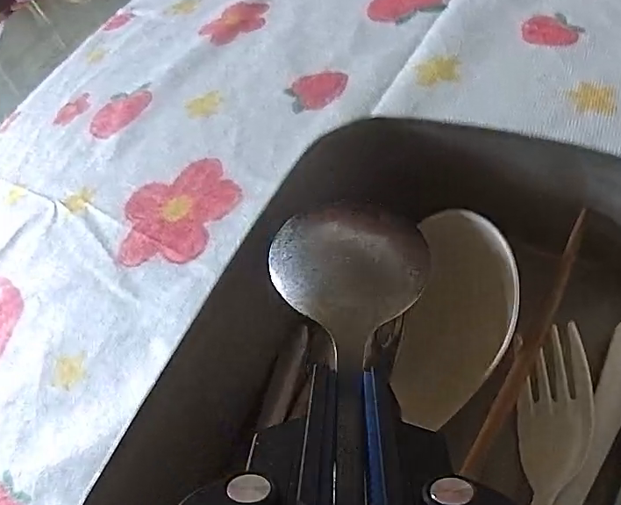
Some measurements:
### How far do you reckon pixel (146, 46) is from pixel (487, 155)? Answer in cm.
32.8cm.

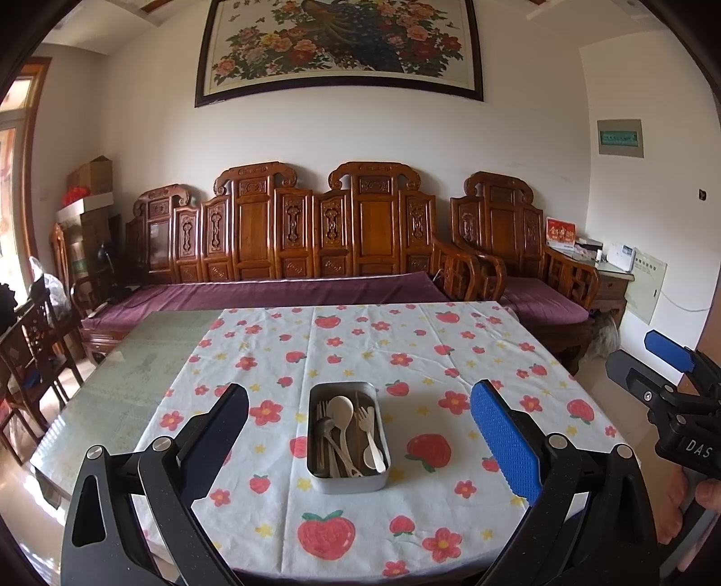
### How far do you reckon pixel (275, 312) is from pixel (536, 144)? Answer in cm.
194.0cm.

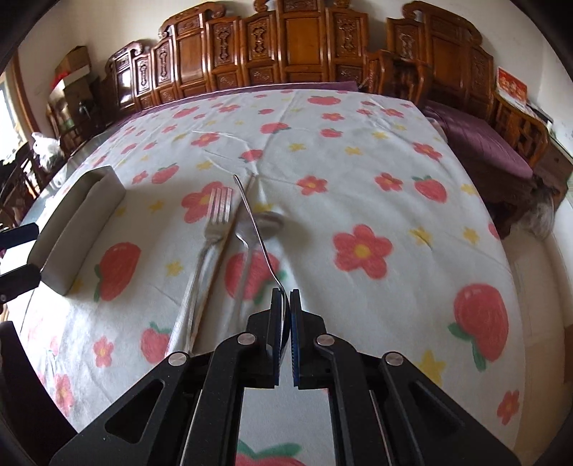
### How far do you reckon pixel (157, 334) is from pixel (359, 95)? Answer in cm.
63.2cm.

